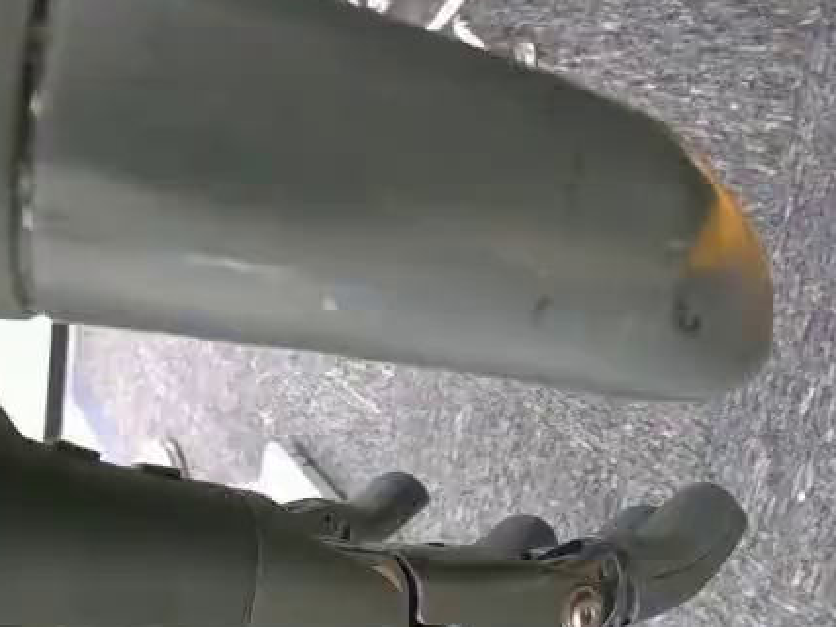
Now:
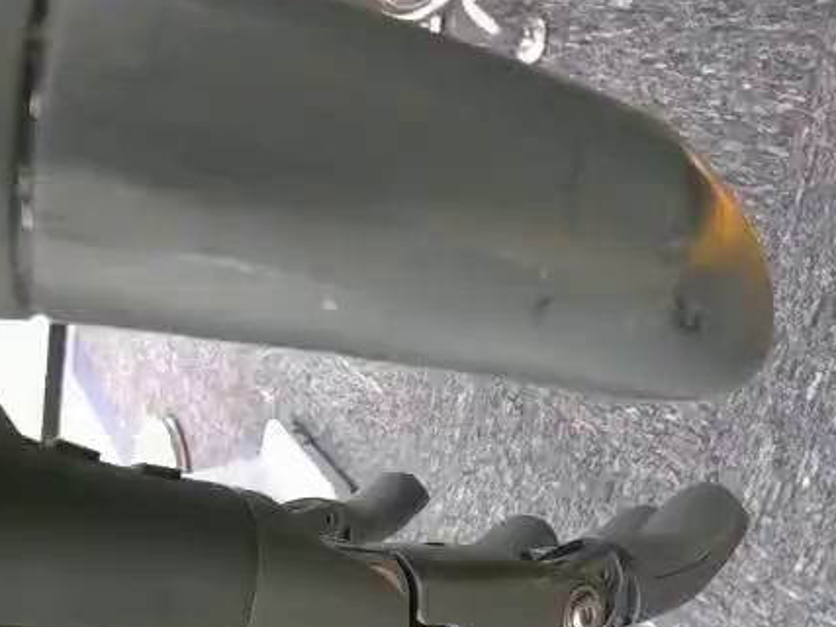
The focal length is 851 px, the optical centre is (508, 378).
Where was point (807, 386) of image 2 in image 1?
[800, 401]
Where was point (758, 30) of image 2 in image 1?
[744, 51]
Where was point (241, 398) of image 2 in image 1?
[240, 420]
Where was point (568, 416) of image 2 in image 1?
[565, 434]
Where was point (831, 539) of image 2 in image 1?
[826, 553]
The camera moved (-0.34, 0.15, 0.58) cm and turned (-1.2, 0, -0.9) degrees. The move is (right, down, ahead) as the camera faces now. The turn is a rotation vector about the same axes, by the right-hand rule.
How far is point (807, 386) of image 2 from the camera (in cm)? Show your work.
Same point in image 1: (800, 401)
Lens distortion: small
With the camera's turn undone = (800, 401) rotated by (1.2, 0, 0.9) degrees = (800, 388)
Parallax in x = 800 - 807 = -7 px, too small to triangulate
Depth by eye ≈ 61.2 cm
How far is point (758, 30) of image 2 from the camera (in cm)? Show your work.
Same point in image 1: (744, 51)
Lens distortion: small
With the camera's turn undone = (744, 51) rotated by (1.2, 0, 0.9) degrees = (751, 34)
Parallax in x = 751 - 758 = -7 px, too small to triangulate
Depth by eye ≈ 63.4 cm
